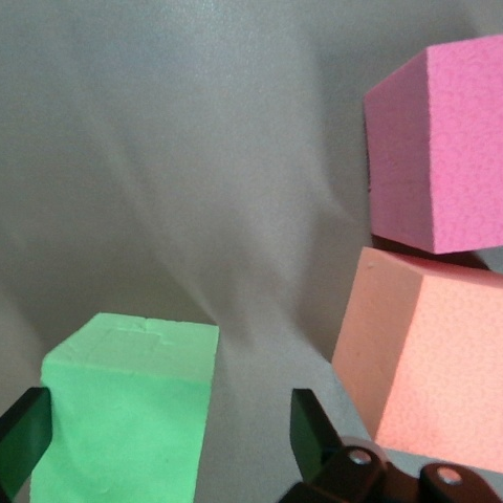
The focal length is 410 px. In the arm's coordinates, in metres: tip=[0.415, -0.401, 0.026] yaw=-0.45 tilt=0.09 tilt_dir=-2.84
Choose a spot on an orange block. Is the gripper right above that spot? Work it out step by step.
Orange block: pixel (431, 357)
Where the gripper would land: (172, 409)
Offset right in the image ≈ 0.085 m
Offset up in the image ≈ 0.035 m
Image right, in the arm's axes = (cos(yaw), sin(yaw)) = (cos(-0.45), sin(-0.45)) = (0.900, -0.435)
Image up, in the arm's axes = (-sin(yaw), cos(yaw)) = (0.435, 0.900)
Move = offset right · image right + offset up · image up = 0.085 · (0.900, -0.435) + 0.035 · (0.435, 0.900) = (0.092, -0.005) m
Goal = tip + move = (0.415, -0.401) + (0.092, -0.005) = (0.507, -0.406) m
Length of the move = √(0.092² + (-0.005)²) = 0.092 m
Lined up (within 0.02 m)? 0.092 ≥ 0.02, so no
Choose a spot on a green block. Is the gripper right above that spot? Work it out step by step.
Green block: pixel (128, 420)
Where the gripper would land: (172, 409)
Offset right in the image ≈ -0.012 m
Offset up in the image ≈ 0.011 m (measured parallel to the ground, though from here the point appears below the landing spot)
Image right, in the arm's axes = (cos(yaw), sin(yaw)) = (cos(-0.45), sin(-0.45)) = (0.900, -0.435)
Image up, in the arm's axes = (-sin(yaw), cos(yaw)) = (0.435, 0.900)
Move = offset right · image right + offset up · image up = -0.012 · (0.900, -0.435) + 0.011 · (0.435, 0.900) = (-0.006, 0.015) m
Goal = tip + move = (0.415, -0.401) + (-0.006, 0.015) = (0.409, -0.386) m
Length of the move = √((-0.006)² + 0.015²) = 0.016 m
Lined up (within 0.02 m)? 0.016 < 0.02, so yes
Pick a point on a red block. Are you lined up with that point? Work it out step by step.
Red block: pixel (457, 147)
Where the gripper would land: (172, 409)
Offset right in the image ≈ 0.090 m
Offset up in the image ≈ 0.099 m
Image right, in the arm's axes = (cos(yaw), sin(yaw)) = (cos(-0.45), sin(-0.45)) = (0.900, -0.435)
Image up, in the arm's axes = (-sin(yaw), cos(yaw)) = (0.435, 0.900)
Move = offset right · image right + offset up · image up = 0.090 · (0.900, -0.435) + 0.099 · (0.435, 0.900) = (0.124, 0.050) m
Goal = tip + move = (0.415, -0.401) + (0.124, 0.050) = (0.539, -0.351) m
Length of the move = √(0.124² + 0.050²) = 0.134 m
Lined up (within 0.02 m)? 0.134 ≥ 0.02, so no
